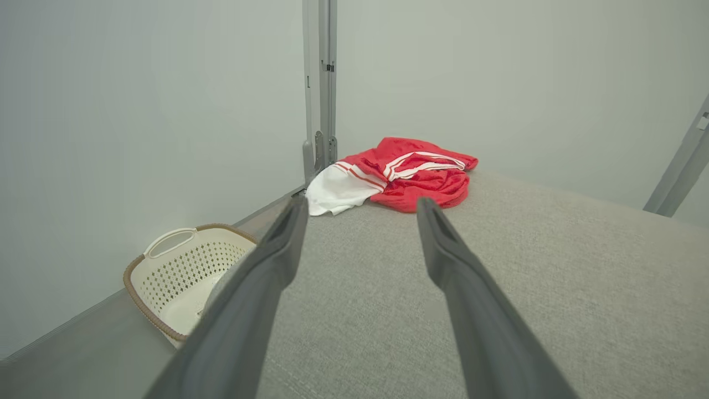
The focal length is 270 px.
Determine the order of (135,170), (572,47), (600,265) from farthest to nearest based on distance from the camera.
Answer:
(572,47) → (135,170) → (600,265)

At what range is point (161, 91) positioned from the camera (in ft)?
1.757

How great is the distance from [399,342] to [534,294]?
14.4 centimetres

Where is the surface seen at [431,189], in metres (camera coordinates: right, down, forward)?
(0.115, -0.002, 0.405)

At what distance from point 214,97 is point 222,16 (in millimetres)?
178

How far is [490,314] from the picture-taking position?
61 millimetres

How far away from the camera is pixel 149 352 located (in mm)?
523

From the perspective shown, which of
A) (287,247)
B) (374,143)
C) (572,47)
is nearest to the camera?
(287,247)

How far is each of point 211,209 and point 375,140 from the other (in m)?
0.584

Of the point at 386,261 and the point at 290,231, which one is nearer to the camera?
the point at 290,231

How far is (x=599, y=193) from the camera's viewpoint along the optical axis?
0.703 m

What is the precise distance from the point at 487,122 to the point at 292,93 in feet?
1.946

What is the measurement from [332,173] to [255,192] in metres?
0.478

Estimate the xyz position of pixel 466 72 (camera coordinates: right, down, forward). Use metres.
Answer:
(0.316, -0.332, 0.756)

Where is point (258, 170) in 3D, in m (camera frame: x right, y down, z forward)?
(-0.288, -0.059, 0.820)

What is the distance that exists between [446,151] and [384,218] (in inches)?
8.77

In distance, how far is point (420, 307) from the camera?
0.829ft

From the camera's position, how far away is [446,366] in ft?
0.698

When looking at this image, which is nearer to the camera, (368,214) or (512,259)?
(512,259)

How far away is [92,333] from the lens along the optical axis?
53.8 centimetres

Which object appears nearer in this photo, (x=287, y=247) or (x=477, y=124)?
(x=287, y=247)

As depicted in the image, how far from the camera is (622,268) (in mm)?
286

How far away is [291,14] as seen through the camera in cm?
75.8
